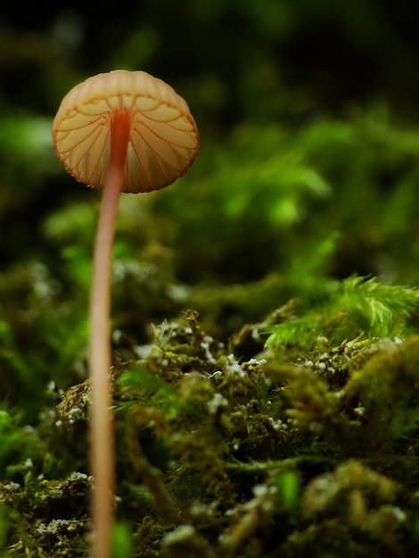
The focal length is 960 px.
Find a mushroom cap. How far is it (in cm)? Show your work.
Pixel: (147, 130)
Endpoints: (54, 119), (199, 143)
Size in the image = √((199 - 54)² + (143 - 119)²) = 147 px
True size ≈ 1.1 cm
Depth = focal length · true size / size in the image = 960 · 1.1 / 147 = 7.2 cm
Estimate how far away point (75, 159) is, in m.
0.075
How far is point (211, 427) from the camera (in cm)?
6.3
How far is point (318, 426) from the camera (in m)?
0.062
